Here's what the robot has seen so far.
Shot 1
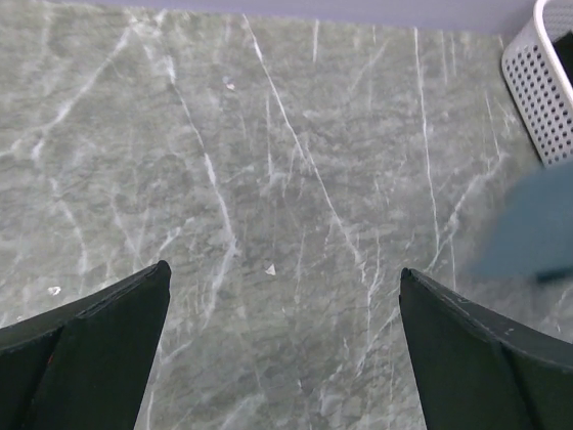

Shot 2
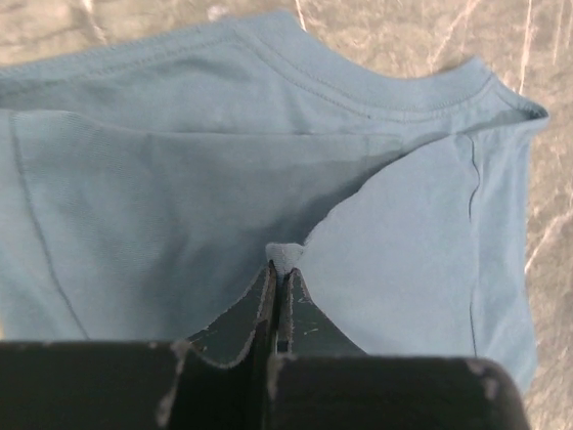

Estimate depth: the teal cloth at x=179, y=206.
Maybe 0.184 m.

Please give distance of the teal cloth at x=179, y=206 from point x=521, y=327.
Around 0.287 m, point to point.

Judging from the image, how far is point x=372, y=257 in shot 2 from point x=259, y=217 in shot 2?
approx 0.078 m

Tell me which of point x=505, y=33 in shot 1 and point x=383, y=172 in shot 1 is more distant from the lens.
The more distant is point x=505, y=33 in shot 1.

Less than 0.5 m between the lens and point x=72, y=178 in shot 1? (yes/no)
yes

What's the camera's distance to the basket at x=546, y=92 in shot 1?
It's about 0.505 m away.

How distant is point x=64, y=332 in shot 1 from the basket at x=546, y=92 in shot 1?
Roughly 0.597 m.

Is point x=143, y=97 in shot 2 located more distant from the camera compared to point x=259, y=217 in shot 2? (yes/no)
no

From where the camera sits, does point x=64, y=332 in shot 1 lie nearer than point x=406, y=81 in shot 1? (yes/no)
yes

